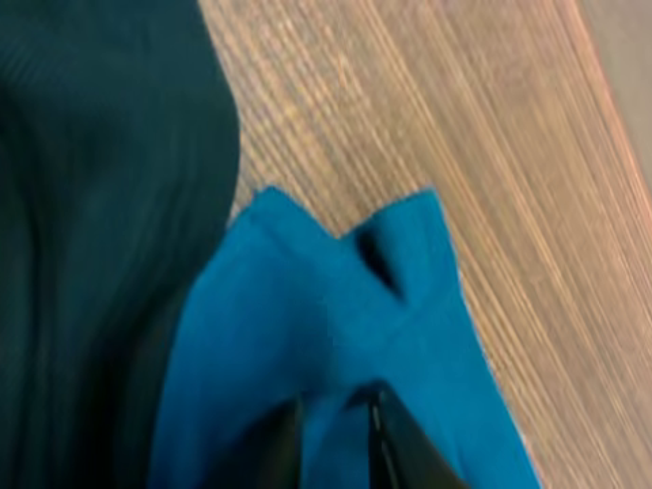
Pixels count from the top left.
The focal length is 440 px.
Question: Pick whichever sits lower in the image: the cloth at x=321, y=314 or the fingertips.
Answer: the fingertips

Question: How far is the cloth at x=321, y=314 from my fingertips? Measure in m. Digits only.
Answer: 0.022

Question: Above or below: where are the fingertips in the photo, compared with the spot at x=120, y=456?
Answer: above

